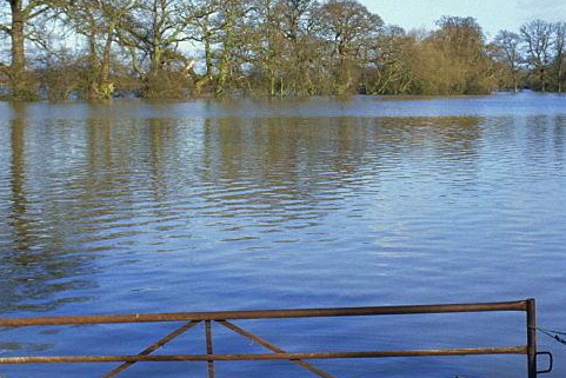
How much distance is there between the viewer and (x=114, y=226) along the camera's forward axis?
51.8 feet

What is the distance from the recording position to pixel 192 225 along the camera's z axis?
15.9 m

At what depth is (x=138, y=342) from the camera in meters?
9.26

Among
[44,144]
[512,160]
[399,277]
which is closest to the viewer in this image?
[399,277]

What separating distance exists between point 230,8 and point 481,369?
2761 inches

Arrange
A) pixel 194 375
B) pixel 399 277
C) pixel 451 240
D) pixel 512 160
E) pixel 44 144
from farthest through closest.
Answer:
1. pixel 44 144
2. pixel 512 160
3. pixel 451 240
4. pixel 399 277
5. pixel 194 375

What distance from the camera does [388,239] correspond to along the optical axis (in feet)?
47.0

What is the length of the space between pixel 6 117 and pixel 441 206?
121ft

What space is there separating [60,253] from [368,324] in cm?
610

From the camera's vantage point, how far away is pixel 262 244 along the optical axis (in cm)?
1415

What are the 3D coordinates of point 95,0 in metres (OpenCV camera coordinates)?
(-13.89, -14.10, 60.17)

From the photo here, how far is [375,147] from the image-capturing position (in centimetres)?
3146

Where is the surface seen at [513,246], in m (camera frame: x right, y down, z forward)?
(4.01, 1.00, 13.52)

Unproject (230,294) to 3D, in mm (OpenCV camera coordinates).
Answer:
(-710, 1448, 11016)

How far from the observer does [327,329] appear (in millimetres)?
9558

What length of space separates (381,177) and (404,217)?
630 cm

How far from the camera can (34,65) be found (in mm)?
63322

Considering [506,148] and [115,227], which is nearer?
[115,227]

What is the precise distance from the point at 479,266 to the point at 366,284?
6.71ft

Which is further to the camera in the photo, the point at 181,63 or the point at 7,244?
the point at 181,63

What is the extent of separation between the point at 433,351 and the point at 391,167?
18967 millimetres

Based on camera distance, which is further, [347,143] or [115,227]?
[347,143]

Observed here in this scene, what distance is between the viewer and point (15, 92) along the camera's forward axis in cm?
6336
